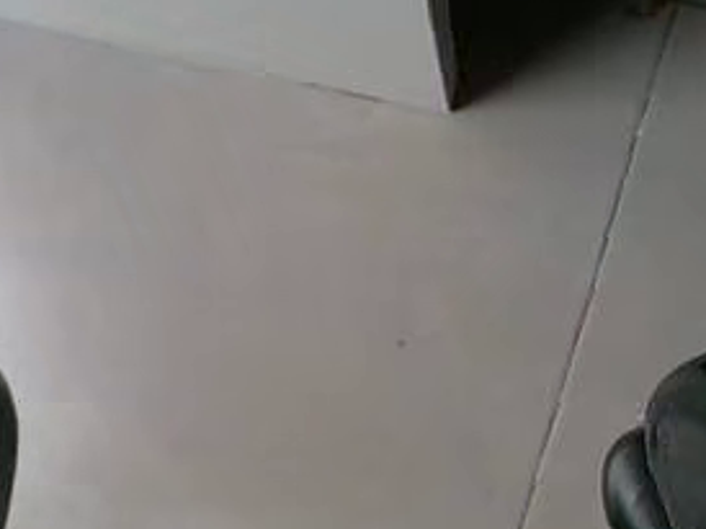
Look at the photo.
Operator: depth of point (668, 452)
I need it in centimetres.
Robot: 10.3 cm
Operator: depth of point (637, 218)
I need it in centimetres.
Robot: 63.4 cm
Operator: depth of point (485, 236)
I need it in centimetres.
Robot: 64.3 cm
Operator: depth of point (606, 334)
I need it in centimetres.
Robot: 64.1 cm
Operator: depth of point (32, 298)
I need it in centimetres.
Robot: 67.9 cm
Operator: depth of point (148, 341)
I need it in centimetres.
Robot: 67.1 cm
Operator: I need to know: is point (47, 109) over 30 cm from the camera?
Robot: Yes
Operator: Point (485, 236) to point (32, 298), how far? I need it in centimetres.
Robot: 29.6 cm
